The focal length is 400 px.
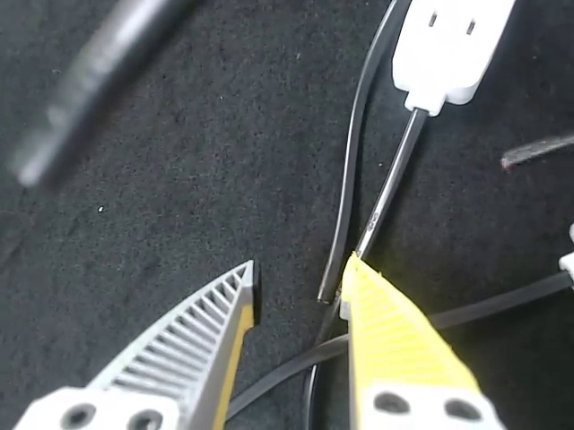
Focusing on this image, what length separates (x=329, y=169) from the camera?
0.15 metres

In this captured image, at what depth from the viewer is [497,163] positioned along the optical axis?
0.435 feet

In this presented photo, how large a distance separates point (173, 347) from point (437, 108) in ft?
0.35

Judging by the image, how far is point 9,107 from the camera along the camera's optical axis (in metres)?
0.19

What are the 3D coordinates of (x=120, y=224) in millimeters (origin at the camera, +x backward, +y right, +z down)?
(-166, -68, 3)

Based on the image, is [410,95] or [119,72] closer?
[410,95]

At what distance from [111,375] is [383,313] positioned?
65 mm

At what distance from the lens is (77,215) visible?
172 millimetres

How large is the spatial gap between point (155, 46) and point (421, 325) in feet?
0.51

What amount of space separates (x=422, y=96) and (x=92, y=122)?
0.14 m

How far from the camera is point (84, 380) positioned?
15.9 cm

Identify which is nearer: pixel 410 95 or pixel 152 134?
pixel 410 95

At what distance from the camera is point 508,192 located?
13.1 centimetres

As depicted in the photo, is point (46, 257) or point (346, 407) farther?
point (46, 257)

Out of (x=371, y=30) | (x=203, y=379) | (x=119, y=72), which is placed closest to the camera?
(x=203, y=379)

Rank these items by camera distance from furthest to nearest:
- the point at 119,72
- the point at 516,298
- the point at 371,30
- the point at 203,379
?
the point at 119,72
the point at 371,30
the point at 516,298
the point at 203,379

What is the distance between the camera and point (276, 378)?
0.14 m

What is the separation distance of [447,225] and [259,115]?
80mm

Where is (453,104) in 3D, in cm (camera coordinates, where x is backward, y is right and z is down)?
(-13.9, 5.7, -3.8)

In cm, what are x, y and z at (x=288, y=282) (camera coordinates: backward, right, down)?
(-14.4, 0.1, 2.4)

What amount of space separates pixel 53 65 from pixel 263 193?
12.3 centimetres

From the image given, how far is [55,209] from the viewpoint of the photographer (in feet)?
0.58

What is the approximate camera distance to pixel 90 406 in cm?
7.2
